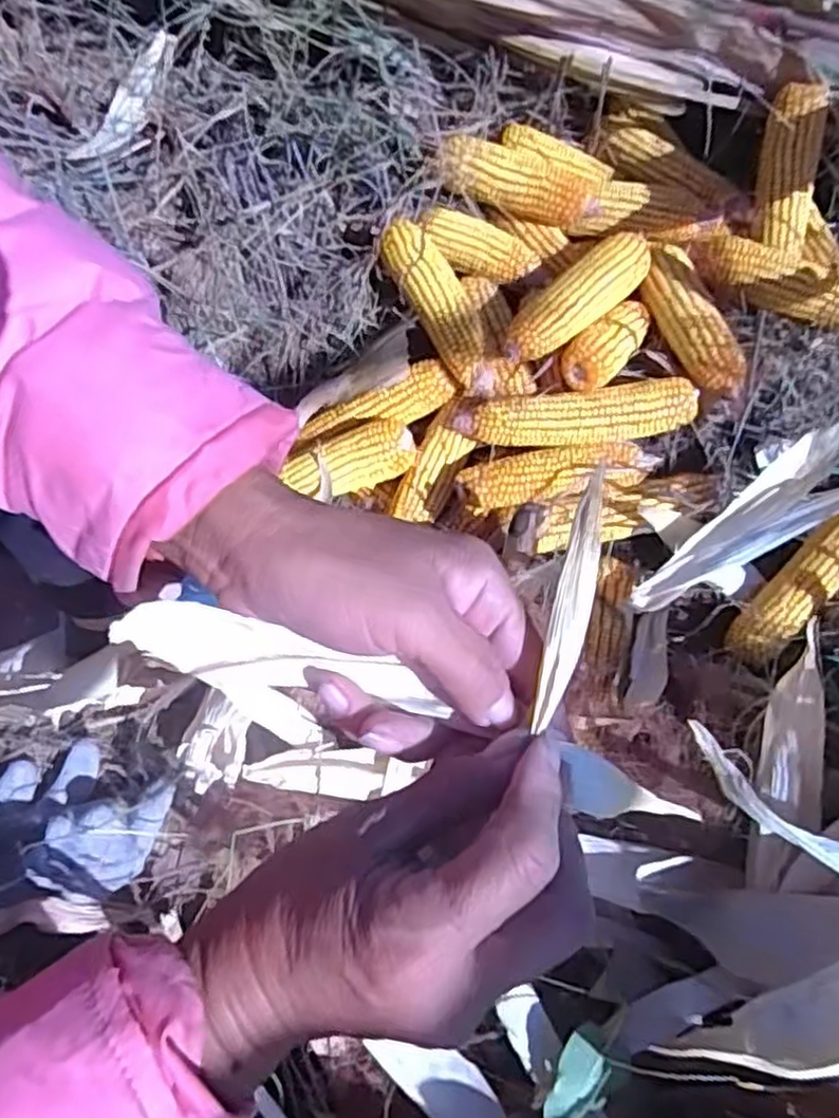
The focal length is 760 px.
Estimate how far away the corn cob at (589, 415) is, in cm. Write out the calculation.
Opposite edges: (450, 426), (698, 398)
True span: about 22.7 cm
Apparent span = sqrt((698 - 450)^2 + (426 - 398)^2) = 250 px
Distance = focal length * true span / apparent span = 760 * 22.7 / 250 = 69.0 cm
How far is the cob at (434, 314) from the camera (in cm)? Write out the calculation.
Opposite edges: (392, 220), (487, 375)
True span: about 17.2 cm
Apparent span = sqrt((487 - 392)^2 + (375 - 220)^2) = 182 px
Distance = focal length * true span / apparent span = 760 * 17.2 / 182 = 71.8 cm
